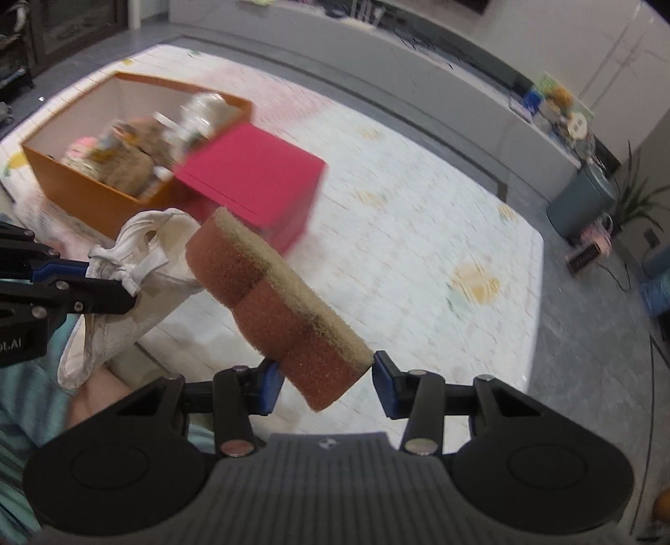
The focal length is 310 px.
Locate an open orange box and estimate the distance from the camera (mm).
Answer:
(105,201), 258 mm

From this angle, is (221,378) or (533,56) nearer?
(221,378)

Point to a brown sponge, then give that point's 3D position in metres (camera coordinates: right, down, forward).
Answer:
(276, 310), at (-0.022, 0.010, 0.120)

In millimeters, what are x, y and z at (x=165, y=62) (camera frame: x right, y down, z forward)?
(-428, -567, 572)

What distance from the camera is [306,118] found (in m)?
0.544

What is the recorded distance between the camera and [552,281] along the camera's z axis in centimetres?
113.0

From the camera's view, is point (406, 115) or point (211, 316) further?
point (406, 115)

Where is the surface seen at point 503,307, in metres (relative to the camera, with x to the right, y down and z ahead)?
(0.268, 0.038, 0.437)

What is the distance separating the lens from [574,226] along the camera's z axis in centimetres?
125.7

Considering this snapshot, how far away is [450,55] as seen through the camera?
1.384 metres

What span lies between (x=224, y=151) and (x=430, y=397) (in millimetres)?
305

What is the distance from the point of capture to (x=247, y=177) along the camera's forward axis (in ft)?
0.920

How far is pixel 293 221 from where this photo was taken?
319mm

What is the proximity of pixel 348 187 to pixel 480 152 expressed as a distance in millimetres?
1391

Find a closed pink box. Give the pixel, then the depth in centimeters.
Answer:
(259, 175), 28.5 centimeters

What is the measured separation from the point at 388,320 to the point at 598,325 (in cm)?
142.9

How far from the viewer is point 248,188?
0.898ft

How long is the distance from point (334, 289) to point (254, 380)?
285 millimetres

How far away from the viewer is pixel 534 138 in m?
1.255

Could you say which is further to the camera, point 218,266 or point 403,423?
point 403,423
